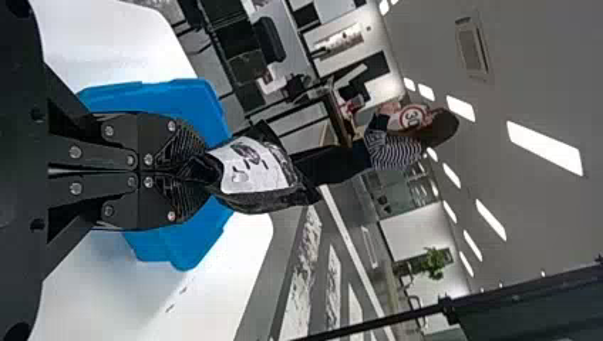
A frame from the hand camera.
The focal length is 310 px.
From this vantage point, how far off is the point at (525, 259)?
About 13.9 ft

From this vantage point, how far off is the point at (330, 169)?
About 6.7 ft

From this vantage point, how far off is the point at (324, 306)?
About 10.6 ft

From this vantage point, how far off is the point at (507, 37)?
About 10.3 ft

From this vantage point, how far off is the point at (346, 321)?
About 12.0 ft

